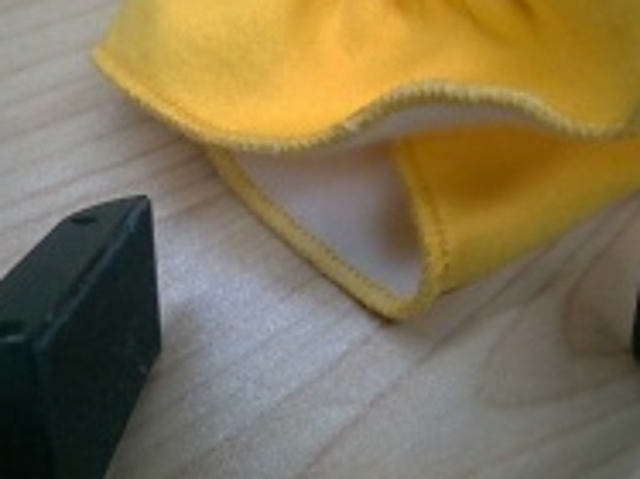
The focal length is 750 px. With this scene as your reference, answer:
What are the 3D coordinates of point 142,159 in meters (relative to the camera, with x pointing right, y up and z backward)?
(-0.029, 0.013, -0.121)

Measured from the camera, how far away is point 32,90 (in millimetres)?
127

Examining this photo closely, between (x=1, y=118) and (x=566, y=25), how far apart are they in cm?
9.1

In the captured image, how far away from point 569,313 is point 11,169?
0.090 meters

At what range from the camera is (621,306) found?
10.9 centimetres

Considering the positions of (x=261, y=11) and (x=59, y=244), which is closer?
(x=59, y=244)

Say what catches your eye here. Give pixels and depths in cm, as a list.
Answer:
- yellow ruffle (491, 53): 9.9 cm

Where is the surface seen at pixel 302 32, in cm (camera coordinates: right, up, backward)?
(-0.2, 3.0, -10.6)

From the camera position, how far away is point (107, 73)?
10.7 centimetres

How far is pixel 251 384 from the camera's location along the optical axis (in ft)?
0.343

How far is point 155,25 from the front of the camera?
10.4cm

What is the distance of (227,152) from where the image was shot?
0.387 ft

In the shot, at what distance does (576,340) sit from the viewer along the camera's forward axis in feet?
0.352

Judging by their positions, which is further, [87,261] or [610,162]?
[610,162]

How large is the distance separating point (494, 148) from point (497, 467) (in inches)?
1.68

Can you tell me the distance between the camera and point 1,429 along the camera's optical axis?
66mm

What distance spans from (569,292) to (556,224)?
1.4cm

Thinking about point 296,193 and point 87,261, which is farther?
point 296,193
